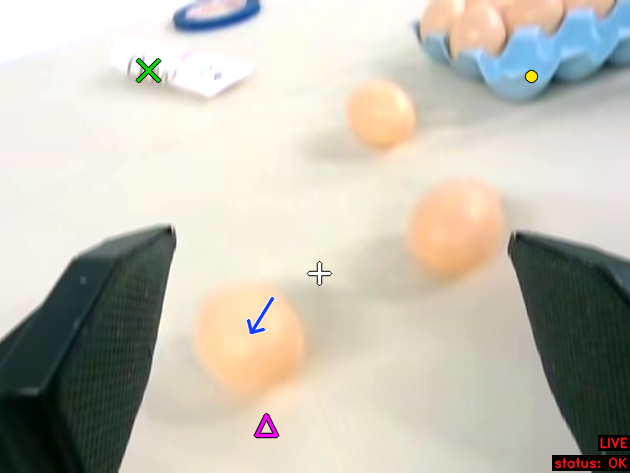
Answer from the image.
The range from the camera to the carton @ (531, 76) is 0.321 m.
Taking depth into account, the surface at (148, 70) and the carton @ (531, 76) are 0.333 m apart.
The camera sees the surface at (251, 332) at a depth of 0.180 m.
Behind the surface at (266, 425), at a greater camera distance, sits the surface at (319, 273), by 0.056 m.
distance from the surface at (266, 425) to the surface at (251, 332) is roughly 0.033 m
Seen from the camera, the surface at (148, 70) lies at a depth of 0.459 m.
